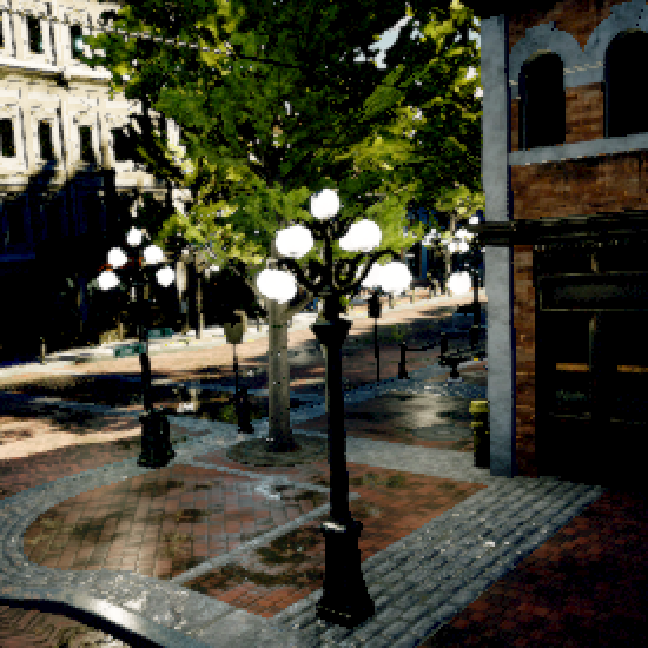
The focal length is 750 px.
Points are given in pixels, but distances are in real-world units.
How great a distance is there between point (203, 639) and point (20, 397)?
1457 cm

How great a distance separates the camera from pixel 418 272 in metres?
69.1

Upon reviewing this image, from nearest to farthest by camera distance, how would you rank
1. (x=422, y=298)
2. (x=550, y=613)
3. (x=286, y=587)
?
(x=550, y=613) → (x=286, y=587) → (x=422, y=298)

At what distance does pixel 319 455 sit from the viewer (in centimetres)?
1181

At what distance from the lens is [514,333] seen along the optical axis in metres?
10.4

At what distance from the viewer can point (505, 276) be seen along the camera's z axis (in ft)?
33.5

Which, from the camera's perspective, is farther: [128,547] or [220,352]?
[220,352]

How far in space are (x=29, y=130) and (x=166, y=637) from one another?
24.1m

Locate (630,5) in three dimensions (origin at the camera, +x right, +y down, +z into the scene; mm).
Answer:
(3319, -3512, 9187)

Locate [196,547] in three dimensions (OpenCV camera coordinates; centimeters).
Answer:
(-146, 254, 827)

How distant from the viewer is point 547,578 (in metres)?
7.43

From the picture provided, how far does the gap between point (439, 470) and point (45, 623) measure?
19.6 ft

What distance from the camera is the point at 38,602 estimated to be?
23.1ft

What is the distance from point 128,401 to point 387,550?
36.1 ft

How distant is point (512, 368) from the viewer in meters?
10.4

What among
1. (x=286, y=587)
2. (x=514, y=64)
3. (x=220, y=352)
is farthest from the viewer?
(x=220, y=352)

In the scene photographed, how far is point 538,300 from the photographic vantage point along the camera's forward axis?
33.8ft

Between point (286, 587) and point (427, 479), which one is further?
point (427, 479)

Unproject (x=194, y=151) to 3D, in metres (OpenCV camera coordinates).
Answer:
(-2.00, -2.56, 11.29)

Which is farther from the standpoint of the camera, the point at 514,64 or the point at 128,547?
the point at 514,64

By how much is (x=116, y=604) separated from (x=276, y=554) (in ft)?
6.18

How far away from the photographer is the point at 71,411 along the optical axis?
660 inches

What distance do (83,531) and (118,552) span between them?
1149mm
